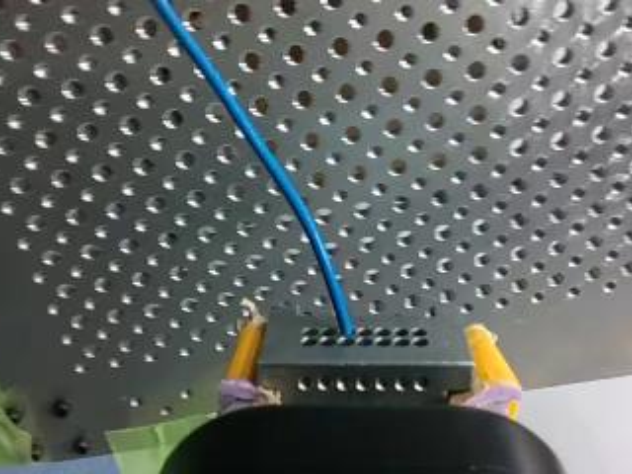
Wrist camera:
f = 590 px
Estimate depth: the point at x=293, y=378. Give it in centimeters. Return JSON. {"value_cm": 10.6}
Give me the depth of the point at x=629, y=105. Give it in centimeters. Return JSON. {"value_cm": 26.3}
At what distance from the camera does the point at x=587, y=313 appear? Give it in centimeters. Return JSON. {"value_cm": 30.9}
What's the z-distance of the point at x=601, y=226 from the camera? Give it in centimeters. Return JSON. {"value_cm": 28.7}
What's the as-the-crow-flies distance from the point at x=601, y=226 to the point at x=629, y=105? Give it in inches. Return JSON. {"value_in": 2.3}
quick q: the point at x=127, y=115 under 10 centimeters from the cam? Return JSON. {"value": false}
